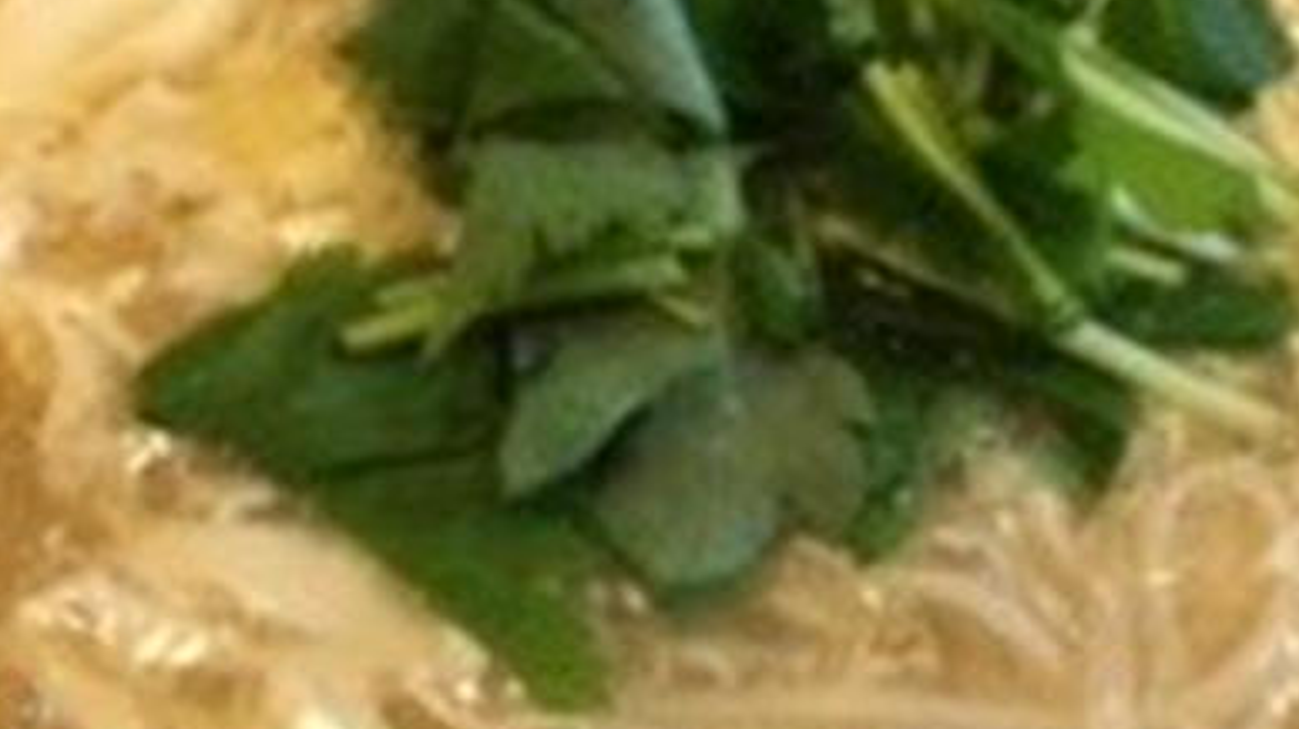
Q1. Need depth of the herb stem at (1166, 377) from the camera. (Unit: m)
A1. Depth: 0.484 metres.

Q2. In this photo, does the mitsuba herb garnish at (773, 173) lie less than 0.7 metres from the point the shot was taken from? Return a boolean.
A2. true

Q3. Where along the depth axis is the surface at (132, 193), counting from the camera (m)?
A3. Roughly 0.498 metres from the viewpoint.

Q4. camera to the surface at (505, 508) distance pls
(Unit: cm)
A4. Roughly 46.5 centimetres from the viewpoint.

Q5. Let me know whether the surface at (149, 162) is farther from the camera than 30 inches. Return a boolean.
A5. false

